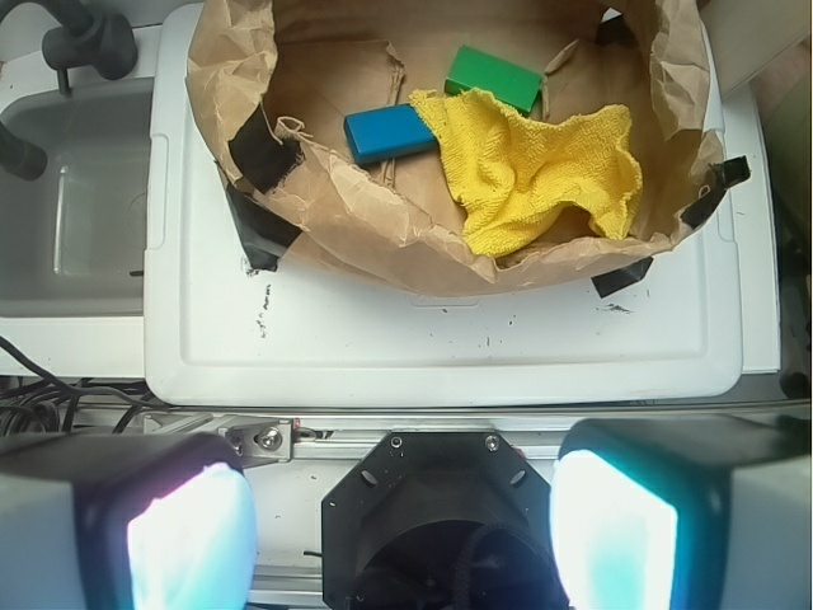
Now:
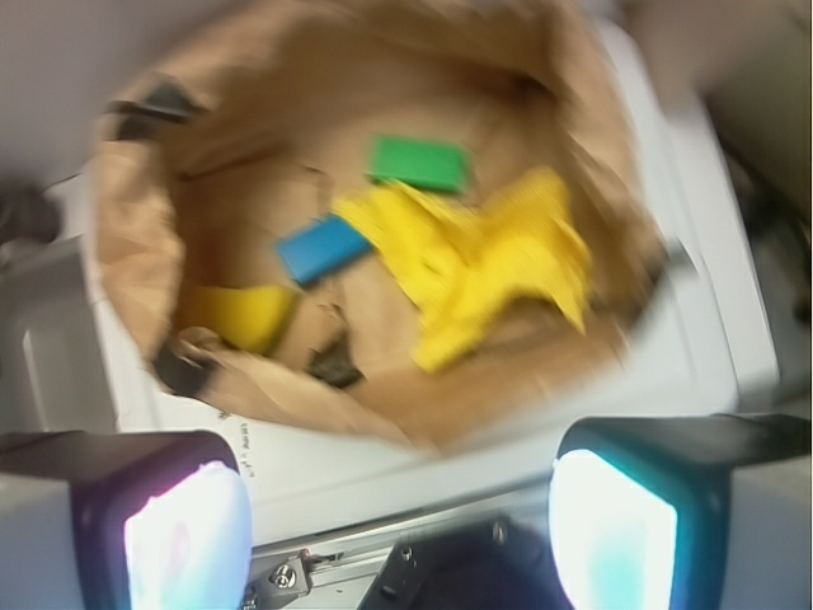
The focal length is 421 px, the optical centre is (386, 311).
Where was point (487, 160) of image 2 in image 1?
[559, 97]
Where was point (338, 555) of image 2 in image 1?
[327, 434]
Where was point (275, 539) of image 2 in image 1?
[270, 403]
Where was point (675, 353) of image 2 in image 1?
[692, 320]
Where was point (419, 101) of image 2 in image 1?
[509, 28]
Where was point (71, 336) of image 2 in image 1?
[118, 166]
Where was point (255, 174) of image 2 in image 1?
[338, 55]
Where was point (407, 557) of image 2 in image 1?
[395, 447]
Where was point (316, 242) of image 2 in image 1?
[384, 126]
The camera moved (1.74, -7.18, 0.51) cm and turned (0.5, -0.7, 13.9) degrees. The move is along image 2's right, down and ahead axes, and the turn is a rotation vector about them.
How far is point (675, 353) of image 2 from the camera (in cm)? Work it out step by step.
In image 1: (692, 320)
Lens distortion: too large to triangulate
Depth ~ 27.3 cm
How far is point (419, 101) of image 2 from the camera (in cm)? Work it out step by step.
In image 1: (509, 28)
Lens distortion: too large to triangulate
Depth ~ 28.5 cm
